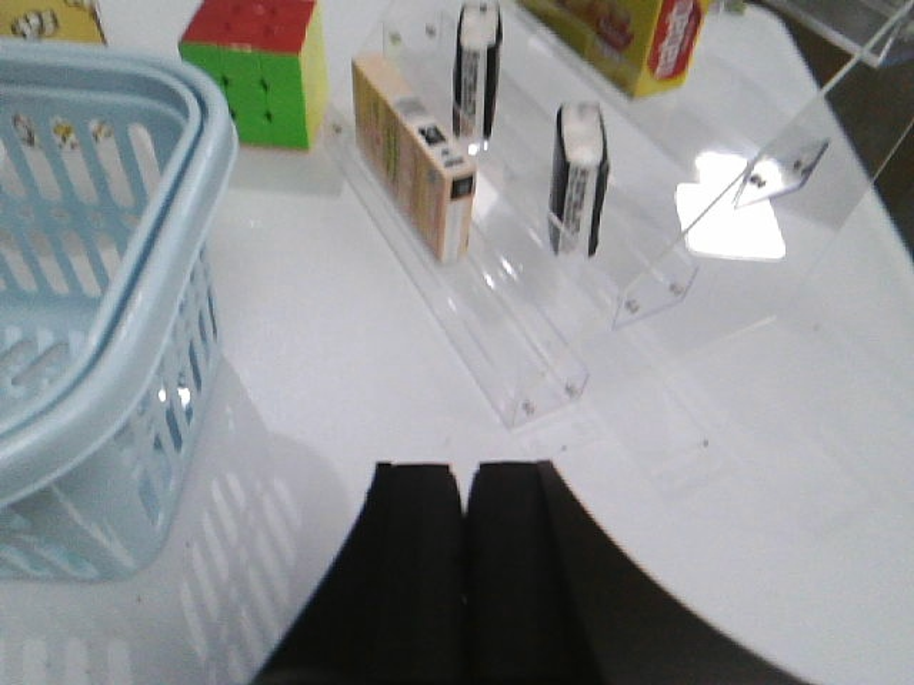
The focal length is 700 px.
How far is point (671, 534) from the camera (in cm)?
39.6
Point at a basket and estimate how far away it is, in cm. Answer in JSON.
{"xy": [119, 146], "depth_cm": 35.1}
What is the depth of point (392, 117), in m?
0.49
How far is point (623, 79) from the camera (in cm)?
40.4
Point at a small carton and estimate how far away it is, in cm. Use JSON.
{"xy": [639, 42], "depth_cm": 38.2}
